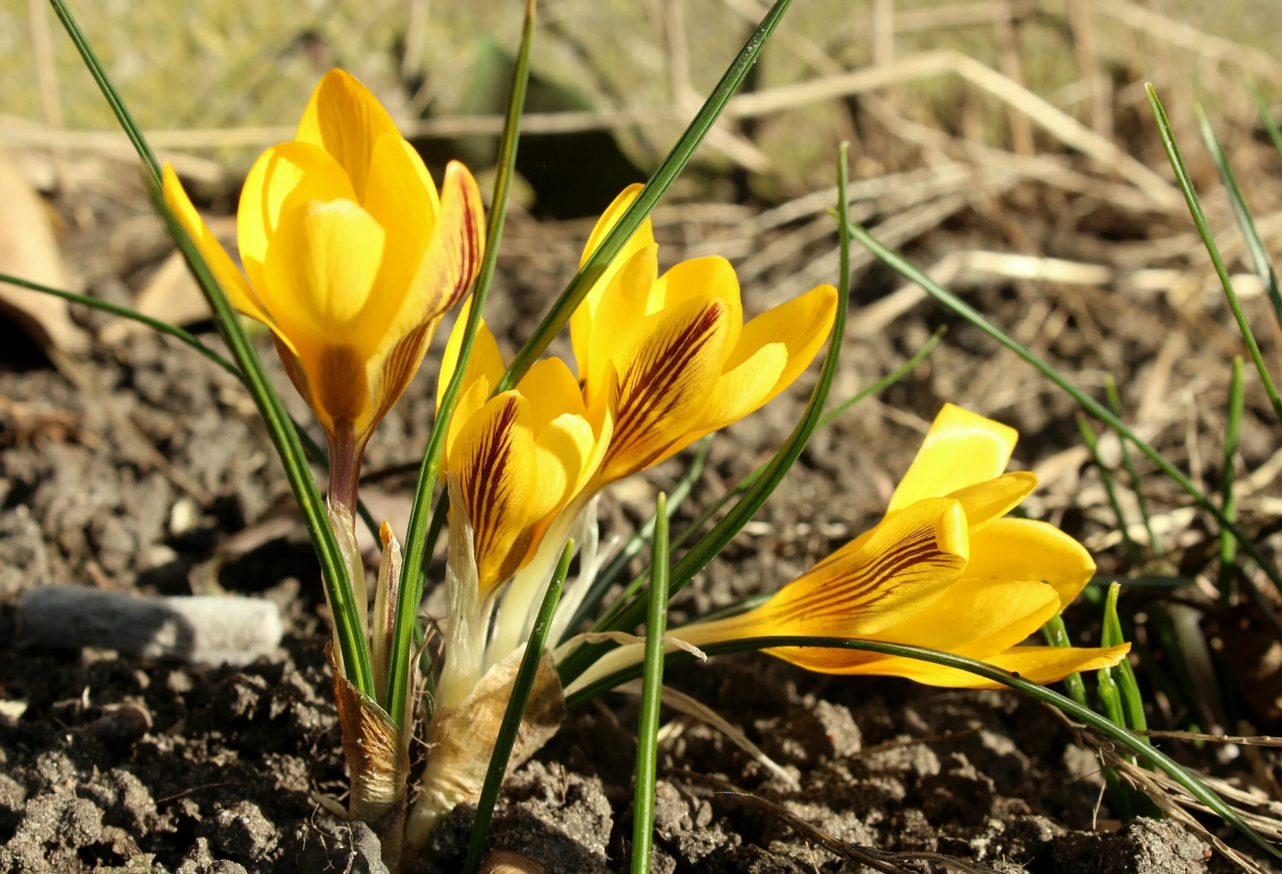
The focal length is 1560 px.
Along the camera's viewing axis, the green grass blade @ x=764, y=482 is 21.2 cm out.
From the green grass blade @ x=764, y=482 to the veined petal @ x=1005, y=661 it is 4.0 cm.
The yellow petal with red stripe @ x=496, y=484 is at a depth of 20.0 cm.
Looking through the camera, the crocus petal @ x=860, y=583 is about 21.0 cm away.
